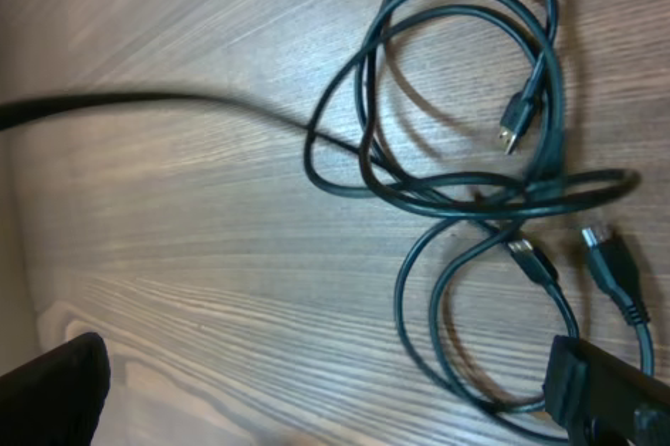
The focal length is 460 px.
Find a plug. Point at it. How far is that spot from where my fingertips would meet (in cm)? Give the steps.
Where the fingertips would meet: at (335, 358), depth ≈ 9.5 cm
Plug: at (611, 262), depth ≈ 22.3 cm
Ahead = object depth - fingertip depth = 22.3 - 9.5 = 12.8 cm
Right of the fingertips ≈ 13.4 cm
Down from the fingertips ≈ 0.1 cm
Straight-line distance = √(ahead² + right² + down²) = √(12.8² + 13.4² + 0.1²) = 18.5 cm
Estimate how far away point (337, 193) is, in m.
0.337
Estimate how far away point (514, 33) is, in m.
0.244
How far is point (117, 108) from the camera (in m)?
0.530
